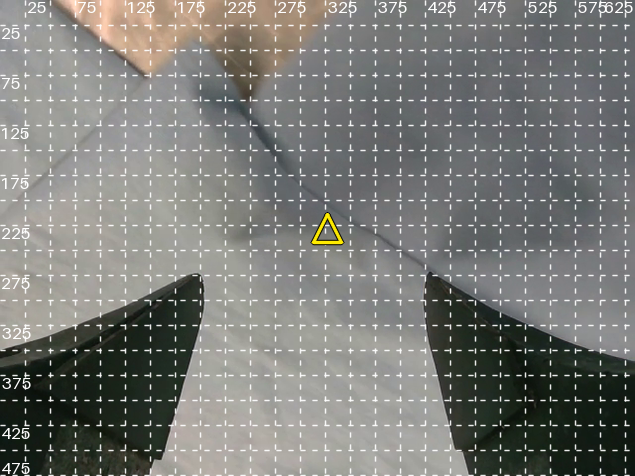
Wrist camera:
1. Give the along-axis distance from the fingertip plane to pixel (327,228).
2.5 cm
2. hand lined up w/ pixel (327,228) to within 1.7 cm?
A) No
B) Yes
B) Yes
